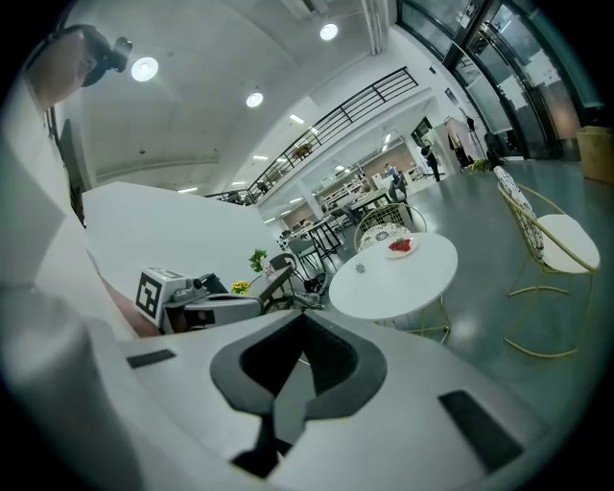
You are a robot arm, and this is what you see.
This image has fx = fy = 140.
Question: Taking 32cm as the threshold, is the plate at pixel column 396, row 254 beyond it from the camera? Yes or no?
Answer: Yes

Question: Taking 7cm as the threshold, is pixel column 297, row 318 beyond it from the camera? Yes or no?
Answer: Yes

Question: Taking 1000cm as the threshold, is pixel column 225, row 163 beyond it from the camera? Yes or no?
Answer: No

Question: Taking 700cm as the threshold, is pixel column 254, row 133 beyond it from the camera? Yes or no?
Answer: No

